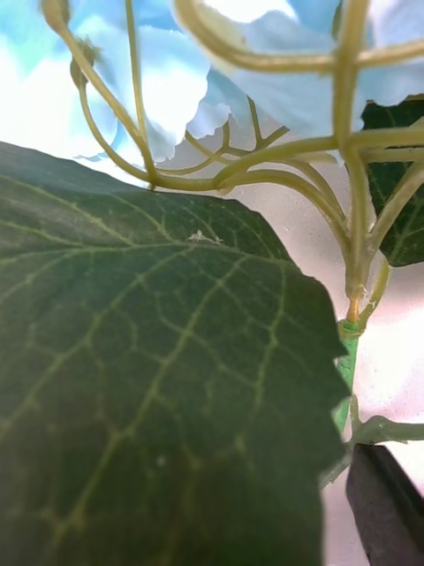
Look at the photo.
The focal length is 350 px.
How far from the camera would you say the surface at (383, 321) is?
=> 11.6 cm.
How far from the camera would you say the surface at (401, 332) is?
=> 11.6 cm.
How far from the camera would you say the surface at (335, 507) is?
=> 13.2 cm.
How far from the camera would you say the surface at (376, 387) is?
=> 12.0 cm.
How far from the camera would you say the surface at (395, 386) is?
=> 12.0 cm.
